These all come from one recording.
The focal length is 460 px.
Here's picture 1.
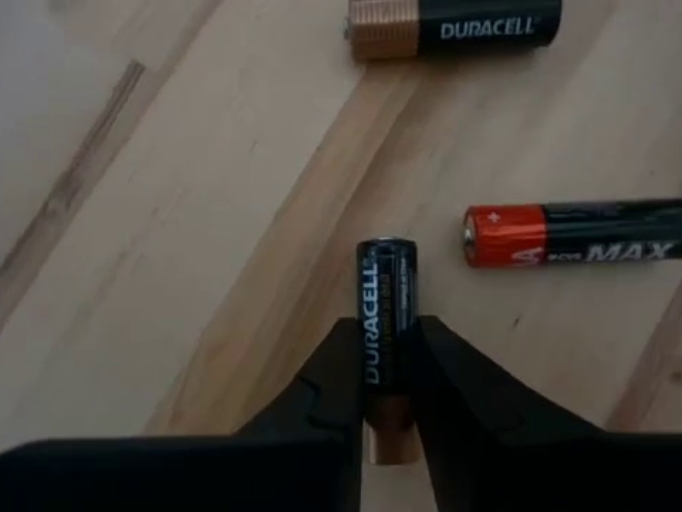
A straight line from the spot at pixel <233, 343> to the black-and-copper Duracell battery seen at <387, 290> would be 0.040 m long.
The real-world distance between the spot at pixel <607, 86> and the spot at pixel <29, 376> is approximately 0.158 m.
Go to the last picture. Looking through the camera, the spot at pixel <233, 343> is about 0.110 m away.
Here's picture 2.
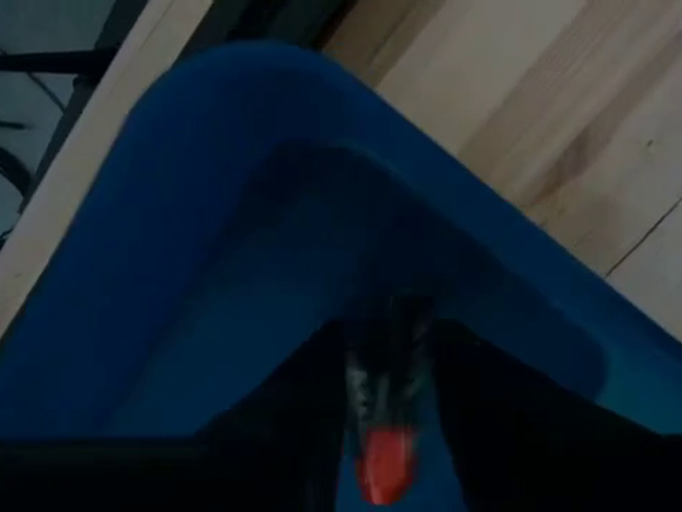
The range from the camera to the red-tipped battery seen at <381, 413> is 0.106 m.
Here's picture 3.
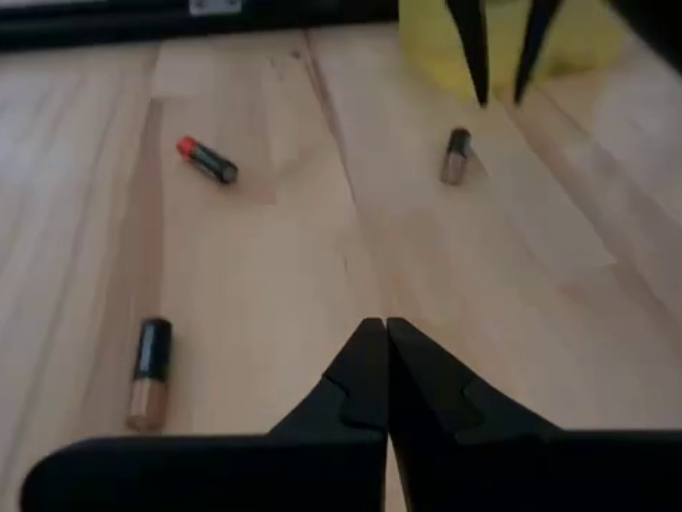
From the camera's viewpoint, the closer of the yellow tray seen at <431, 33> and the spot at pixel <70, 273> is the spot at pixel <70, 273>.
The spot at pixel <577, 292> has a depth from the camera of 0.236 m.
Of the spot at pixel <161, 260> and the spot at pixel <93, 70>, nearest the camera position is the spot at pixel <161, 260>.
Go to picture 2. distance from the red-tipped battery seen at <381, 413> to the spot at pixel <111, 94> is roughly 0.105 m
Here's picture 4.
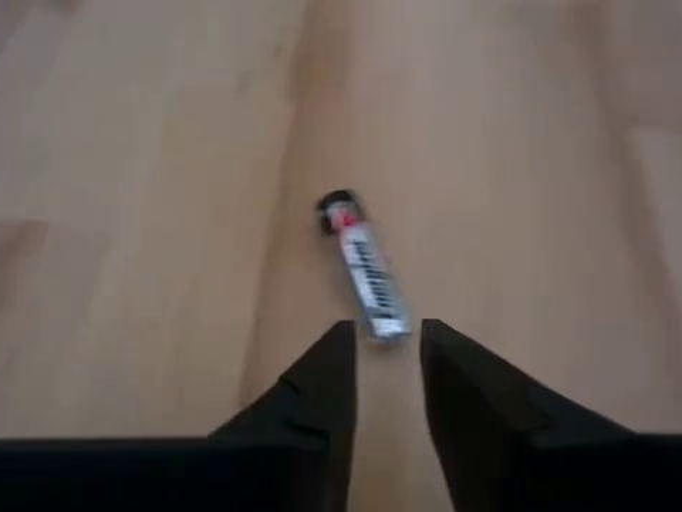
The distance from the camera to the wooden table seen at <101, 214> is 0.154 m.
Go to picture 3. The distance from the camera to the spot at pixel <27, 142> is 0.337 m.
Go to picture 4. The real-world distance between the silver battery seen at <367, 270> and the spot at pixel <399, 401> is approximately 0.041 m.
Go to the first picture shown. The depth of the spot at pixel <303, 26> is 0.115 m.
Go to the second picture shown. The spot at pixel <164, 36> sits 0.114 m from the camera.
